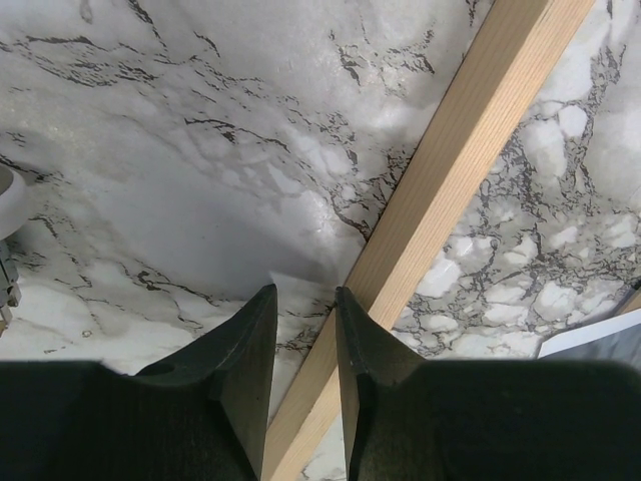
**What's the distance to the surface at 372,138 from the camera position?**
129 millimeters, roughly.

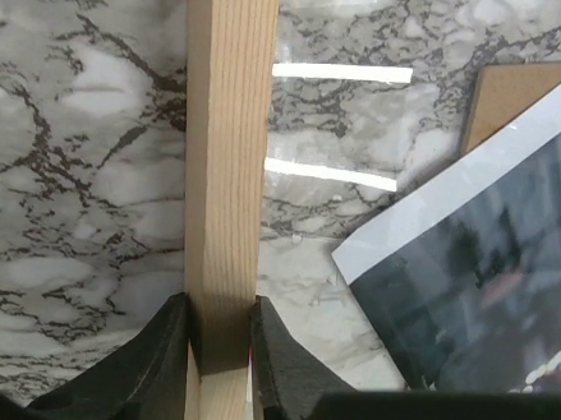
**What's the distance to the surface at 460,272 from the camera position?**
189 millimeters, roughly.

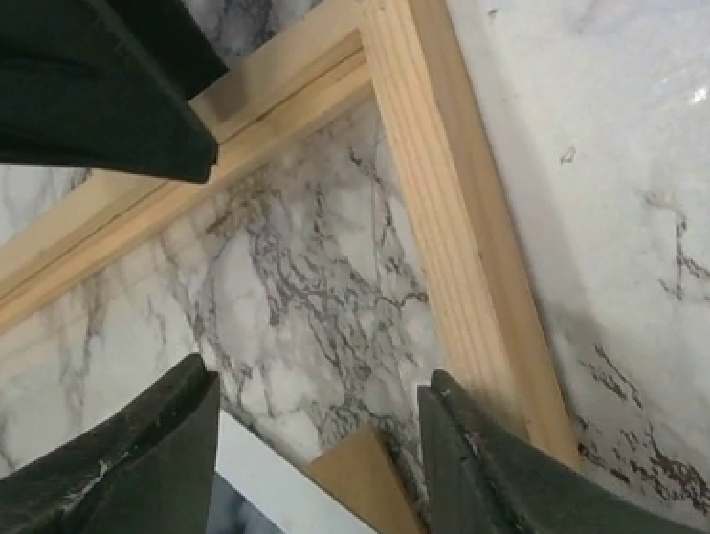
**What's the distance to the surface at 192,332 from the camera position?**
241 millimeters, roughly.

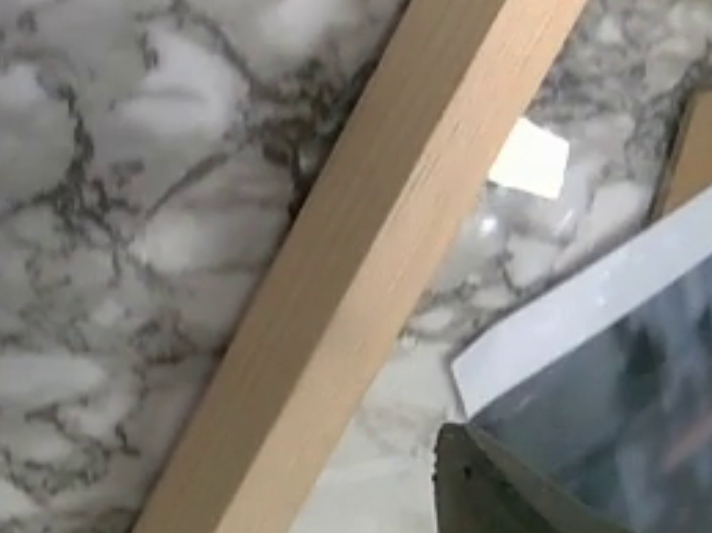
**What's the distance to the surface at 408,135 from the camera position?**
169 millimeters, roughly.

